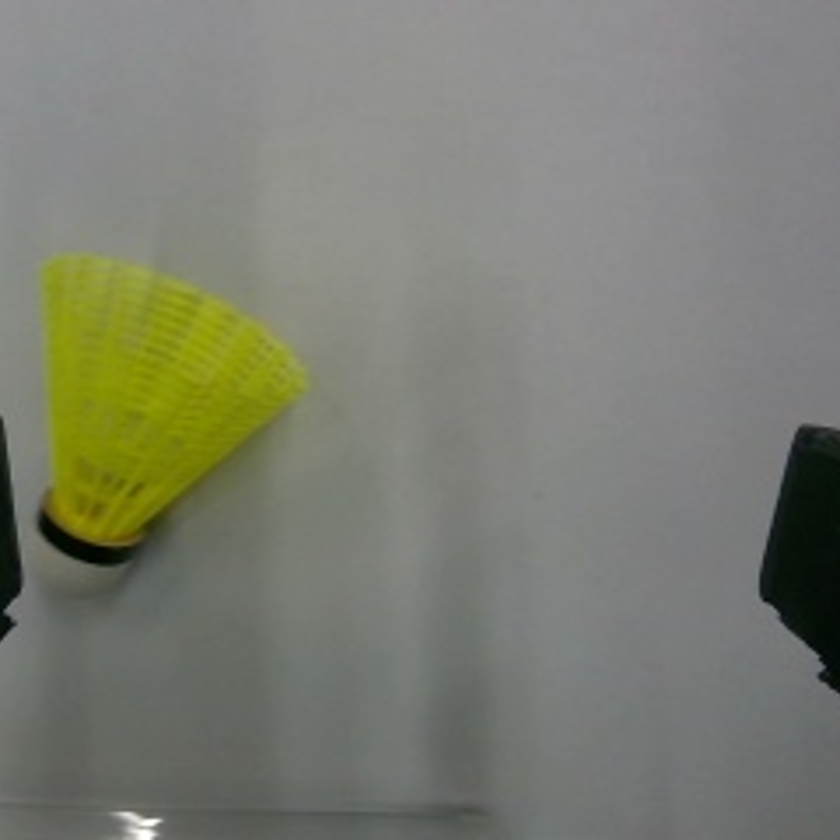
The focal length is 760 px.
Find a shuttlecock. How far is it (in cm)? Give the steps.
Pixel: (155, 404)
Edges: (47, 411), (281, 411)
Span in pixels = 281 - 47 = 234 px
Physical span ≈ 5.9 cm
Distance from the camera = focal length × physical span / span in pixels = 760 × 5.9 / 234 = 19.2 cm
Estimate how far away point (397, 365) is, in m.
0.20
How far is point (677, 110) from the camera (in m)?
0.19
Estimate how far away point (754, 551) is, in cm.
18.7
